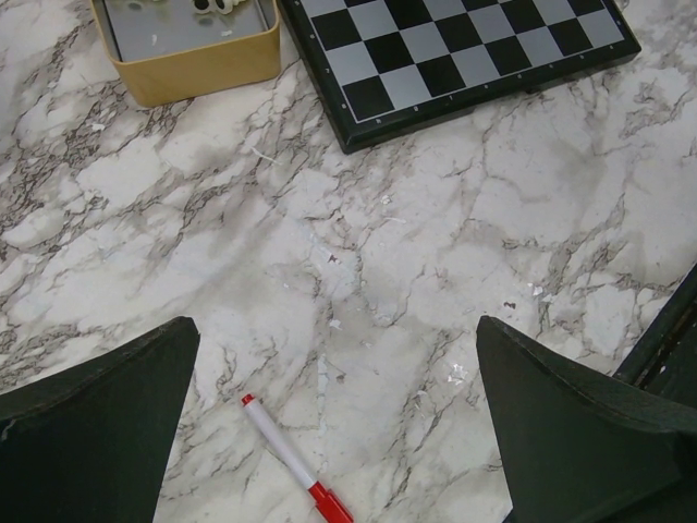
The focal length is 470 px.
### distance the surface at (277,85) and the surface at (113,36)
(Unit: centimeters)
12.7 centimetres

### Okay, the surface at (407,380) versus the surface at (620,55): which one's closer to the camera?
The surface at (407,380)

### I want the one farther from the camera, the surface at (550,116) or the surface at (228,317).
The surface at (550,116)

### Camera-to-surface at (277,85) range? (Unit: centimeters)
36.9 centimetres

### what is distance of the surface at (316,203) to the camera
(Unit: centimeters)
35.0 centimetres

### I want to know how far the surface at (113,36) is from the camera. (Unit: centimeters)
35.9 centimetres

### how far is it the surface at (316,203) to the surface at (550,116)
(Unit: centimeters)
21.4 centimetres

